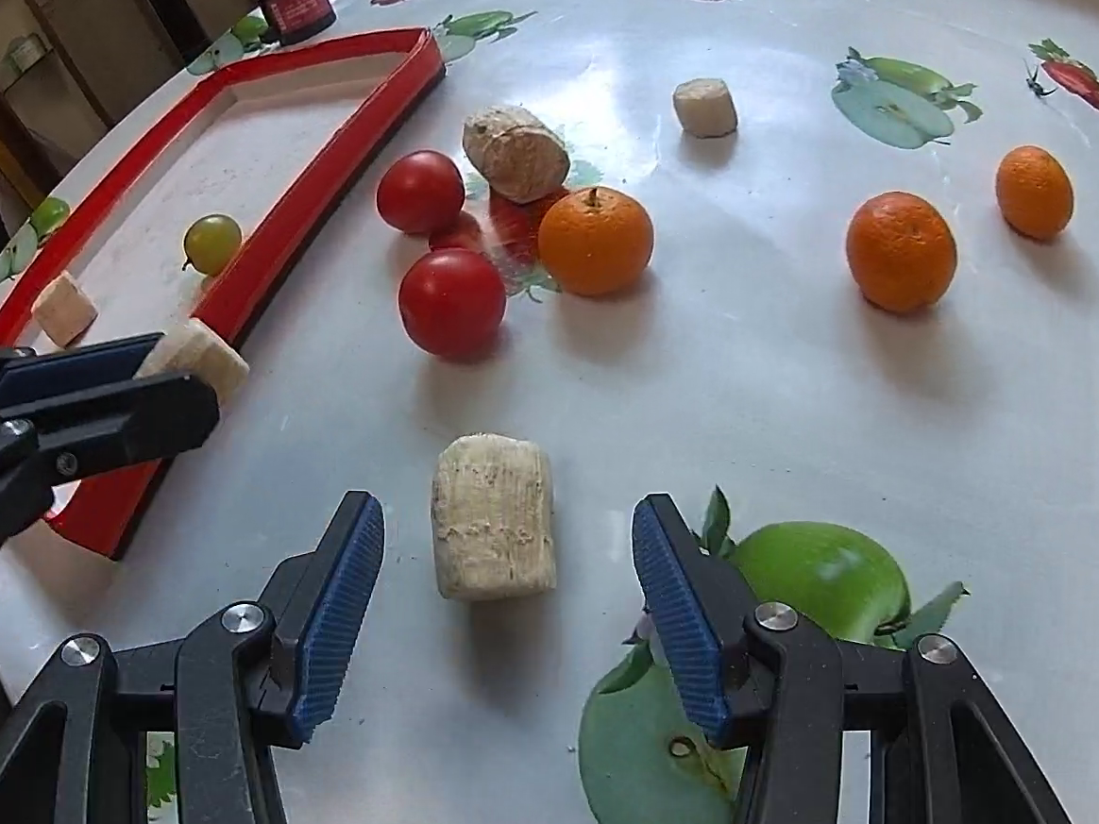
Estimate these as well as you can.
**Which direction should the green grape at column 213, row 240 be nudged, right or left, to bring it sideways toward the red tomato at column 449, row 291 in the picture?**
right

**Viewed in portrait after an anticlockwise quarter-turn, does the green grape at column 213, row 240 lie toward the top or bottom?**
bottom

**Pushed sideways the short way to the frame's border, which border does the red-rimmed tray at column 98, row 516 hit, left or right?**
left

